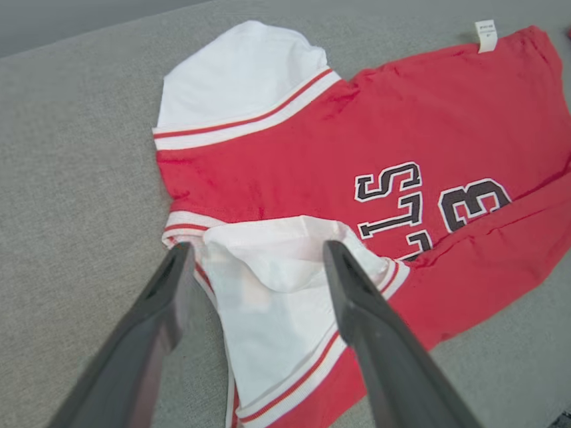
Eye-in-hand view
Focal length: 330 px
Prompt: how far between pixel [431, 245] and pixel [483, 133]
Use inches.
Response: 5.3in

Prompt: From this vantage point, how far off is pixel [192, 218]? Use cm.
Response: 23.1cm

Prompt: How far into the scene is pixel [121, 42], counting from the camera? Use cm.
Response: 27.2cm

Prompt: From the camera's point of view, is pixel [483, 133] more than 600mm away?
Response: no

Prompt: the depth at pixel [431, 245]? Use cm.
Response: 28.1cm

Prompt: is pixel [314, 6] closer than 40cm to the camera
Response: yes

